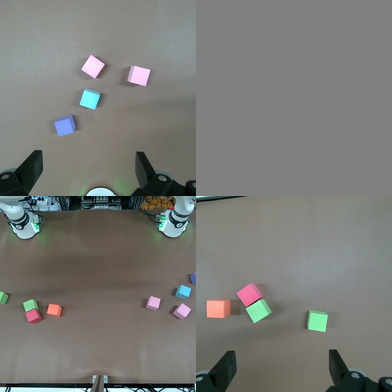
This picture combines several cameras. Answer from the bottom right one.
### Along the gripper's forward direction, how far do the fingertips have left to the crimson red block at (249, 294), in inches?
approximately 15.0 in

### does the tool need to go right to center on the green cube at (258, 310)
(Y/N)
N

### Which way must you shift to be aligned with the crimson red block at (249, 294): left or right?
left

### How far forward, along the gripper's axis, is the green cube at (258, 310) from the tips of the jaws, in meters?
approximately 0.374 m

